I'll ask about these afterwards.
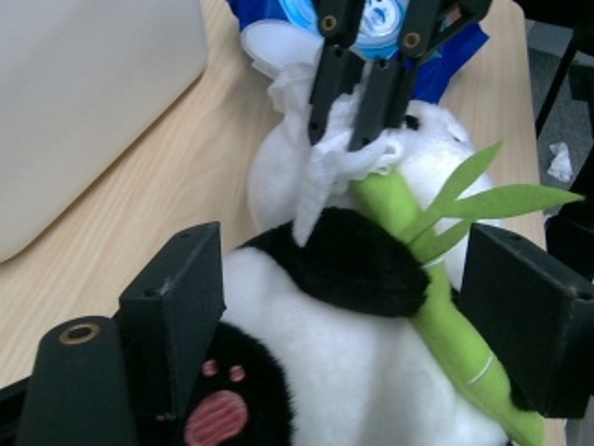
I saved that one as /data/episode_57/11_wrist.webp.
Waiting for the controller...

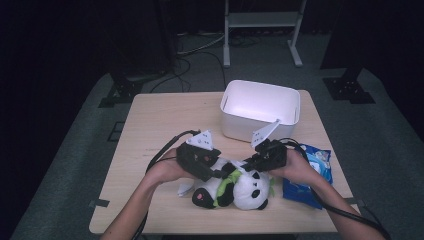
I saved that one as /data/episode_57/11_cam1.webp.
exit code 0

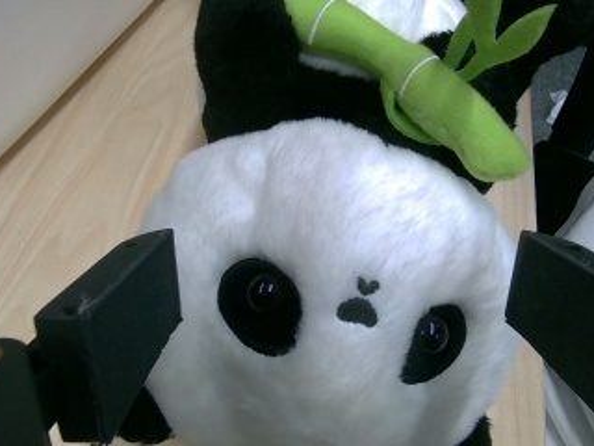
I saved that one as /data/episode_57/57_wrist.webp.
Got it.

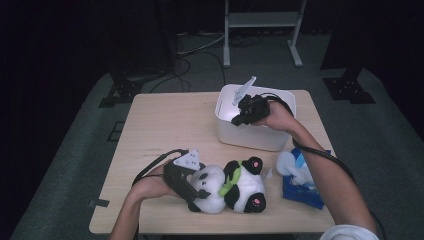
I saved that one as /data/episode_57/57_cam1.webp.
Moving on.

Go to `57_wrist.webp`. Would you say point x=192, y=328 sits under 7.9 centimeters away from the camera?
no

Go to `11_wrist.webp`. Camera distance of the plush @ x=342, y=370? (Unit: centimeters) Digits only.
13.4

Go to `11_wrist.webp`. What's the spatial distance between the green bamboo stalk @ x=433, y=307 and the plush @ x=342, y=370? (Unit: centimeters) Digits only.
3.8

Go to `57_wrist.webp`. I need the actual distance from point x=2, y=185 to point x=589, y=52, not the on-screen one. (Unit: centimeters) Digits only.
52.3

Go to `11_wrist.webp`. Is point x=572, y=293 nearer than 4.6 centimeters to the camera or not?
no

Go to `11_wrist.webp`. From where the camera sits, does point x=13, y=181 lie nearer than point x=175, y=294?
no

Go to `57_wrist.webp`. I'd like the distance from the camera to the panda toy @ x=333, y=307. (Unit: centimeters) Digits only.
9.8

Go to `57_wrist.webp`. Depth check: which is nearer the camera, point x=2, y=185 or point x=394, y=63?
point x=394, y=63

